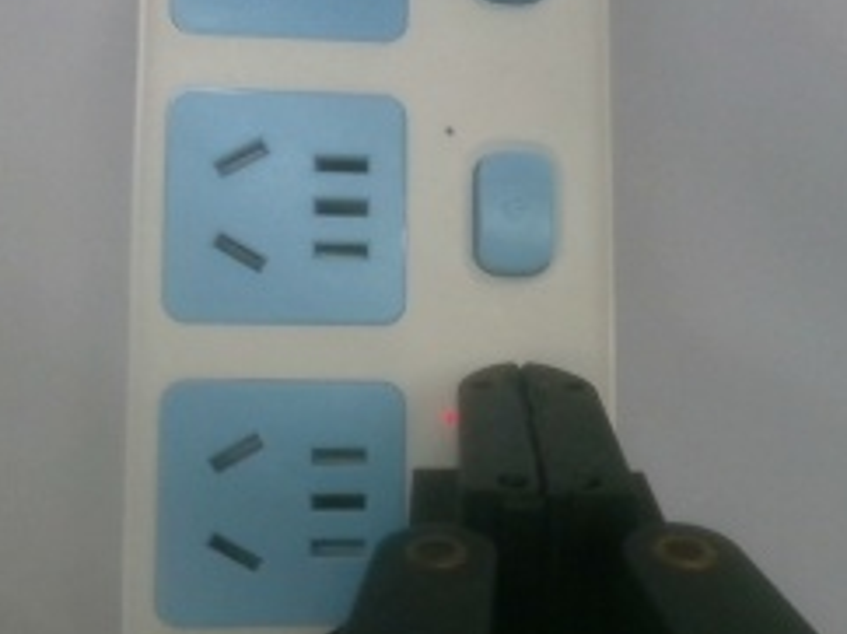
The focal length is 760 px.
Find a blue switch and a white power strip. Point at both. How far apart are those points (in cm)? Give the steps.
Blue switch: at (516, 229), depth ≈ 11.1 cm
White power strip: at (372, 208), depth ≈ 11.0 cm
Gap in the image plane ≈ 2.1 cm
Depth gap = 11.1 - 11.0 = 0.1 cm
Distance = sqrt(gap in the image plane^2 + depth gap^2) = sqrt(2.1^2 + 0.1^2) = 2.1 cm
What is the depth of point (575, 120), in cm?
11.4
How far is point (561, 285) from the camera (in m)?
0.112
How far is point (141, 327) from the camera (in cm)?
10.6
